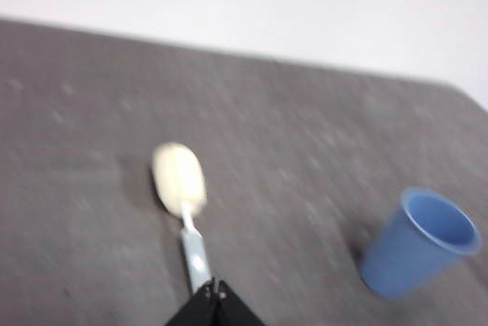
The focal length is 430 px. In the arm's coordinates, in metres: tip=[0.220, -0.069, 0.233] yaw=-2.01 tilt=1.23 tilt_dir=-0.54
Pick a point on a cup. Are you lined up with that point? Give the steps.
Cup: at (419, 243)
Spot straight below the gripper: below the image
Gap right in the image ≈ 0.234 m
Gap up in the image ≈ 0.200 m
Image right, in the arm's axes = (cos(yaw), sin(yaw)) = (cos(-2.01), sin(-2.01)) = (-0.425, -0.905)
Image up, in the arm's axes = (-sin(yaw), cos(yaw)) = (0.905, -0.425)
Move = gap right · image right + gap up · image up = 0.234 · (-0.425, -0.905) + 0.200 · (0.905, -0.425) = (0.082, -0.297) m
Goal = tip + move = (0.220, -0.069) + (0.082, -0.297) = (0.302, -0.366) m
Distance to move = √(0.082² + (-0.297)²) = 0.308 m
Lined up (within 0.02 m)? 0.308 ≥ 0.02, so no
